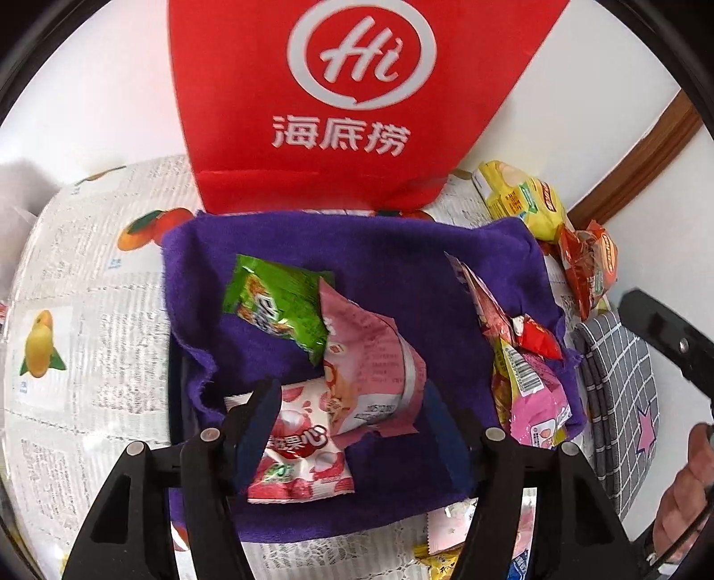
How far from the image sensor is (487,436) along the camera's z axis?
70mm

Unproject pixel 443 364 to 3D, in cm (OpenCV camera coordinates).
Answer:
(7.1, 4.2, 20.4)

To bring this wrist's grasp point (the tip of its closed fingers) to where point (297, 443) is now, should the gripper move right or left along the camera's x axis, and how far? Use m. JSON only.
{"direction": "left", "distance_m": 0.032}

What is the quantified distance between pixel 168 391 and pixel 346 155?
197 millimetres

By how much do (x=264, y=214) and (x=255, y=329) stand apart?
83 mm

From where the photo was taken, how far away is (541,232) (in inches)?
11.59

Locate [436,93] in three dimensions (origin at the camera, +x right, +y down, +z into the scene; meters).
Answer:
(0.055, -0.142, 0.131)

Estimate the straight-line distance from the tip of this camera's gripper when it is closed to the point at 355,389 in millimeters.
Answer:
14

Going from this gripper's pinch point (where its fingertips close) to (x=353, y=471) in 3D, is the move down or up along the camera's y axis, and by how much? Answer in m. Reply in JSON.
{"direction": "down", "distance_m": 0.069}

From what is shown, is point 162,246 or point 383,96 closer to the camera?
point 383,96

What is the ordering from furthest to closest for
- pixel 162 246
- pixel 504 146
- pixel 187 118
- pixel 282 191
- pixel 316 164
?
pixel 504 146
pixel 282 191
pixel 316 164
pixel 162 246
pixel 187 118

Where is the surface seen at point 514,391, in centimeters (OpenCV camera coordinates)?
(10.7, 5.3, 15.3)

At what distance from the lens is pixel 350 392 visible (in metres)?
0.144

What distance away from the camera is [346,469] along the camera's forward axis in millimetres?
150

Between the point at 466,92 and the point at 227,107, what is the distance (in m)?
0.156

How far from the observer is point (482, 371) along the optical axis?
0.209 meters

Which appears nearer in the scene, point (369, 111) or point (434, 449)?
point (369, 111)

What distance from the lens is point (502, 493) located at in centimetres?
4.9

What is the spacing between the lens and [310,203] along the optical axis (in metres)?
0.229

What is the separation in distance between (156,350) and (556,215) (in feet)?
1.590

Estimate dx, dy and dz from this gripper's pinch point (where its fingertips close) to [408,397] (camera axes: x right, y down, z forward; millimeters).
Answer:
(30, 11, 8)

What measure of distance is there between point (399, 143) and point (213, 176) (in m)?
0.145

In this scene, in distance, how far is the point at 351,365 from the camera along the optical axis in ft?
0.495

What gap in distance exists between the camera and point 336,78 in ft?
0.388

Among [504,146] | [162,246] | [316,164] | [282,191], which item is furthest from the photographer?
[504,146]

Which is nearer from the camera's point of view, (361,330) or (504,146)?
(361,330)

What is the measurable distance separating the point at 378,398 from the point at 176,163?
0.318 metres
